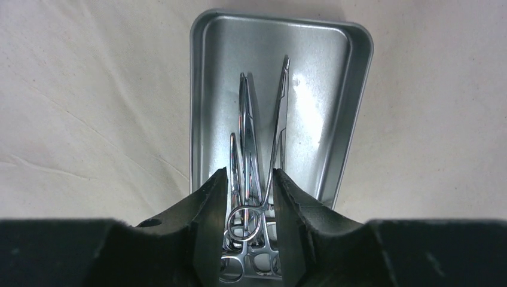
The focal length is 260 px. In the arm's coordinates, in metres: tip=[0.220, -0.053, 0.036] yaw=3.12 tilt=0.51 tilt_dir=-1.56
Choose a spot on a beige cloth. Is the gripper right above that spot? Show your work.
Beige cloth: at (95, 94)
Going straight down, the gripper lands at: (250, 156)
Offset right in the picture: about -0.097 m
Offset up in the picture: about 0.041 m
Picture right, in the arm's axes = (cos(yaw), sin(yaw)) = (cos(3.12), sin(3.12)) = (-1.000, 0.022)
Picture up, in the arm's axes = (-sin(yaw), cos(yaw)) = (-0.022, -1.000)
Move = offset right * picture right + offset up * picture up = -0.097 * (-1.000, 0.022) + 0.041 * (-0.022, -1.000) = (0.096, -0.043) m
New position = tip + move = (0.220, -0.053) + (0.096, -0.043) = (0.316, -0.096) m
Distance to move = sqrt(0.096^2 + (-0.043)^2) = 0.105 m
Lined up (within 0.02 m)? 0.105 >= 0.02, so no
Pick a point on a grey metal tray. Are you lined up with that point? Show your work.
Grey metal tray: at (240, 42)
Going straight down, the gripper lands at: (250, 156)
Offset right in the picture: about -0.007 m
Offset up in the picture: about 0.071 m
Picture right, in the arm's axes = (cos(yaw), sin(yaw)) = (cos(3.12), sin(3.12)) = (-1.000, 0.022)
Picture up, in the arm's axes = (-sin(yaw), cos(yaw)) = (-0.022, -1.000)
Move = offset right * picture right + offset up * picture up = -0.007 * (-1.000, 0.022) + 0.071 * (-0.022, -1.000) = (0.005, -0.071) m
New position = tip + move = (0.220, -0.053) + (0.005, -0.071) = (0.225, -0.124) m
Distance to move = sqrt(0.005^2 + (-0.071)^2) = 0.071 m
Lined up (within 0.02 m)? 0.071 >= 0.02, so no
